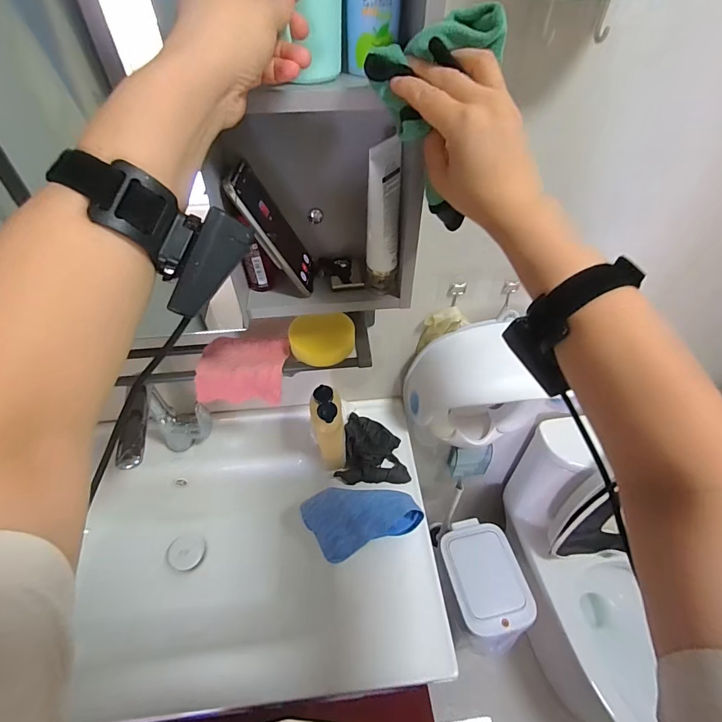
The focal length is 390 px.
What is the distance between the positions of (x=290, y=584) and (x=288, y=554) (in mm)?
54

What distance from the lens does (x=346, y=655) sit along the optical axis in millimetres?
565

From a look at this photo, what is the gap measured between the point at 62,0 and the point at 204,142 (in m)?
1.545

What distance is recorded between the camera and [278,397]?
60.5 cm

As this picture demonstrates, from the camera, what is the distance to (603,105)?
1.527 feet

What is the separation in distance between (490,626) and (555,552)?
26.0cm

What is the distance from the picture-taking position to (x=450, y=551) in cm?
112.0

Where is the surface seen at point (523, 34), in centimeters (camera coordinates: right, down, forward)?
(18.0, -36.1, 42.9)

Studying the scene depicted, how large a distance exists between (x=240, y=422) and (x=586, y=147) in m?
0.753

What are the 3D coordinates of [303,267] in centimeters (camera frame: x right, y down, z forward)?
(-7.5, -12.3, 50.8)

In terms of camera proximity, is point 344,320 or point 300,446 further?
point 300,446

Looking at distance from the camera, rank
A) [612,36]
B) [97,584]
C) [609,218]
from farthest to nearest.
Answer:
1. [97,584]
2. [609,218]
3. [612,36]

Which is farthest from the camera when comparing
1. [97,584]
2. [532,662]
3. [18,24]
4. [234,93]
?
[532,662]

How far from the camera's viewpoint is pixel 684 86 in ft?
1.525

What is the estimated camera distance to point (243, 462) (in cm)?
82.5

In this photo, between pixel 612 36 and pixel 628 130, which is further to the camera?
pixel 628 130

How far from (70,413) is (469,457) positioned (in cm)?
111.7

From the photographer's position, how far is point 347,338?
590mm

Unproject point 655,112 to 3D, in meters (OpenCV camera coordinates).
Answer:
(0.365, -0.308, 0.481)

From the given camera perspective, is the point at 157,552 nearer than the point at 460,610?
Yes

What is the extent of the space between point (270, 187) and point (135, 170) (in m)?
0.292

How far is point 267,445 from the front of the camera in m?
0.831

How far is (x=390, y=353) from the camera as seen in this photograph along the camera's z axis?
0.982 meters
